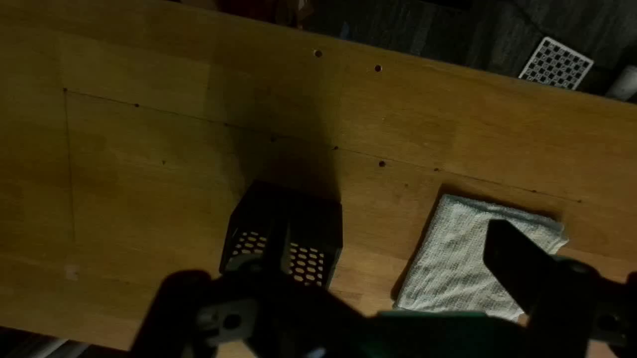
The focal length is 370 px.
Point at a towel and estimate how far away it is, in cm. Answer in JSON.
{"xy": [448, 263], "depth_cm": 56.9}
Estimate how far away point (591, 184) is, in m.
0.513
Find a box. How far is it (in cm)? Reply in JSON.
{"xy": [311, 214], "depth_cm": 48.7}
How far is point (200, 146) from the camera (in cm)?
53.1
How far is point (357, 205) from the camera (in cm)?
54.7
